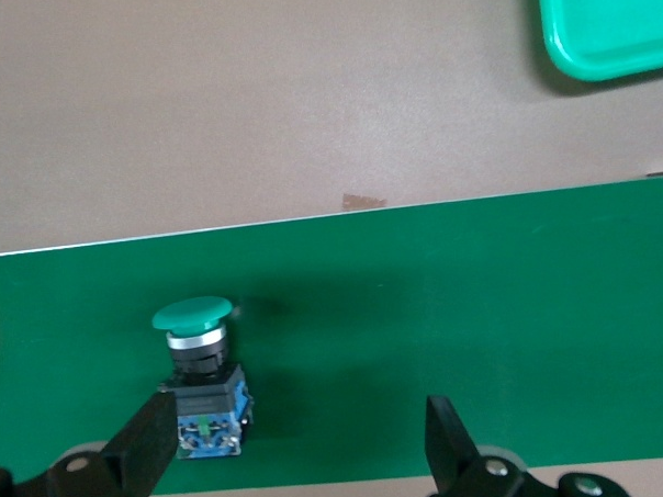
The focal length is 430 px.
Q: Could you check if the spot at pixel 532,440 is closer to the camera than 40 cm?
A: Yes
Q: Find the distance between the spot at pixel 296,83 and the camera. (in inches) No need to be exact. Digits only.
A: 11
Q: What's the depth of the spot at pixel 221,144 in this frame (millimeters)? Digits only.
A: 294
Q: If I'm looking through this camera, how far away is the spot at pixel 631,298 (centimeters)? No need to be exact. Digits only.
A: 22
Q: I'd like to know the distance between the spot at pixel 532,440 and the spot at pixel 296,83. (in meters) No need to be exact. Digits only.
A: 0.26
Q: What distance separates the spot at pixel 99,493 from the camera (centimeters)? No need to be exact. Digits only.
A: 9
